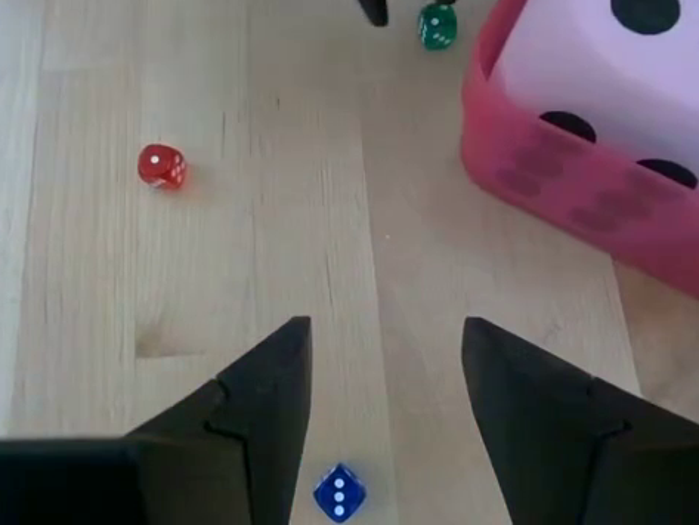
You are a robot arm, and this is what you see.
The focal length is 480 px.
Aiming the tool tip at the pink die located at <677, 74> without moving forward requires 0.074 m to the right and 0.057 m up.
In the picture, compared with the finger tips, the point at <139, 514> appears lower.
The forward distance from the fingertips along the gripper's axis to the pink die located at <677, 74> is 0.036 m.
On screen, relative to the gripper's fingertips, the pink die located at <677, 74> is higher.
